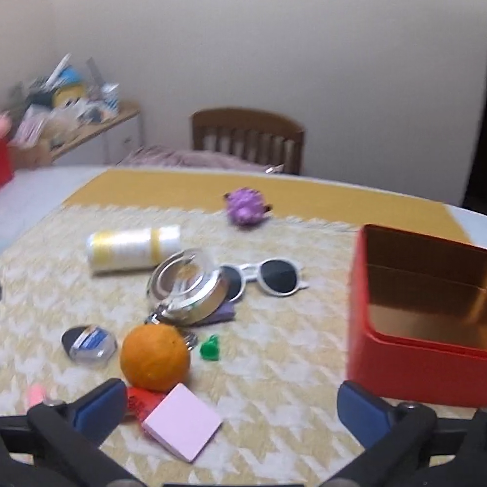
<question>Exceeds 9 cm in width: the white-and-yellow bottle? Write 1 for yes and 0 for no.</question>
<answer>0</answer>
<question>When you look at this photo, can you tell me which of the two, the open red tin box or the small dark oval case, is positioned farther away from the camera that took it?</question>
<answer>Farther: the open red tin box</answer>
<question>Which one is less deep in the scene, the white-and-yellow bottle or the green clip?</question>
<answer>Going with the green clip.</answer>
<question>The purple toy: how wide? Round it.</question>
<answer>5 cm, roughly.</answer>
<question>Compare the depth of the round silver tin and the purple toy. Which is farther?</question>
<answer>The farther one is the purple toy.</answer>
